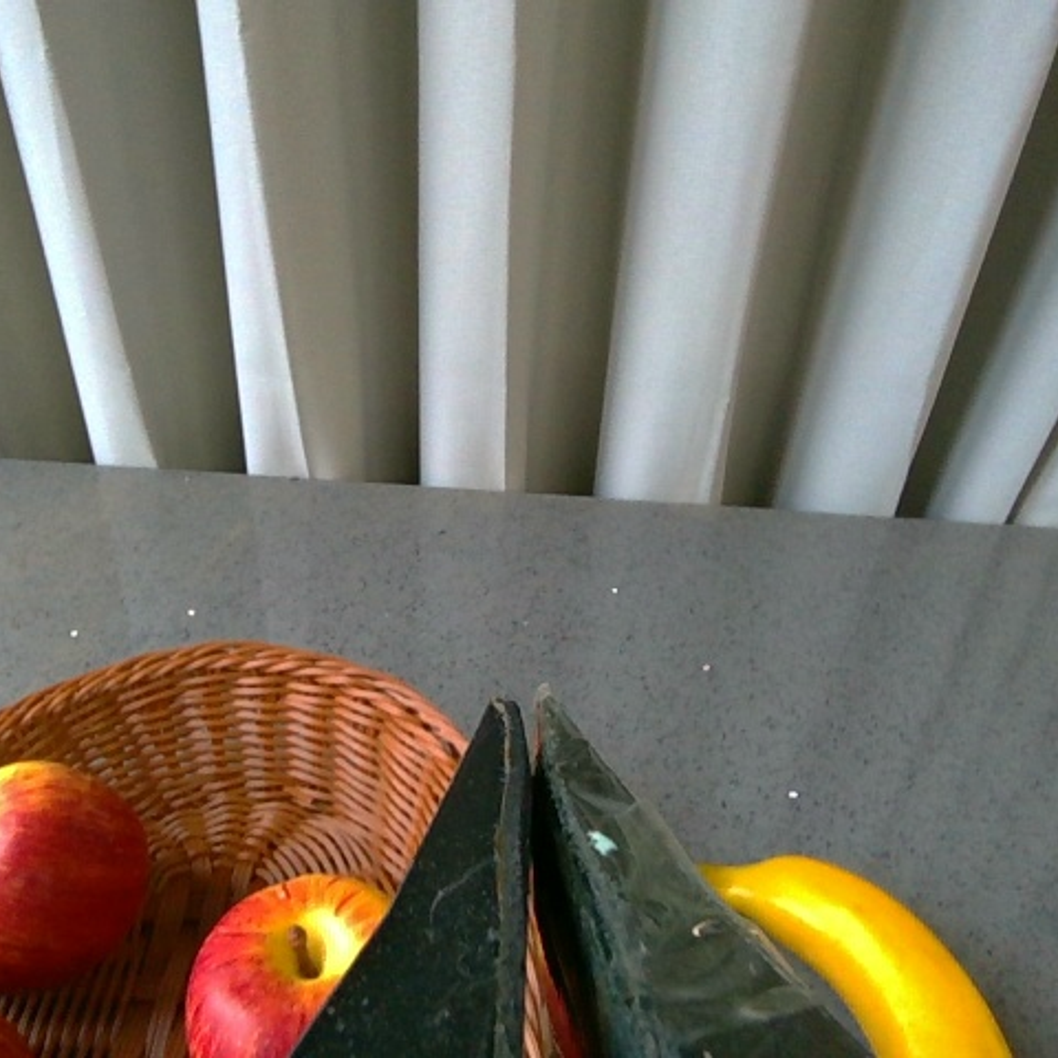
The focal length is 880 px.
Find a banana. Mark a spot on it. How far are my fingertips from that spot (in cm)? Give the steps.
Where the fingertips would meet: pixel (516, 724), depth ≈ 10.2 cm
Banana: pixel (913, 1001), depth ≈ 29.6 cm
Ahead = object depth − fingertip depth = 29.6 − 10.2 = 19.4 cm
Right of the fingertips ≈ 15.3 cm
Down from the fingertips ≈ 13.6 cm
Total distance = √(ahead² + right² + down²) = √(19.4² + 15.3² + 13.6²) = 28.2 cm
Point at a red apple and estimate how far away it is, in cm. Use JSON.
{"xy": [31, 887], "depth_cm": 27.8}
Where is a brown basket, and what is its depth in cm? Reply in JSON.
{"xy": [267, 761], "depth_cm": 39.1}
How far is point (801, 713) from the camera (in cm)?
46.5
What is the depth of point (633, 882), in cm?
6.9
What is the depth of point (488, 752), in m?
0.09
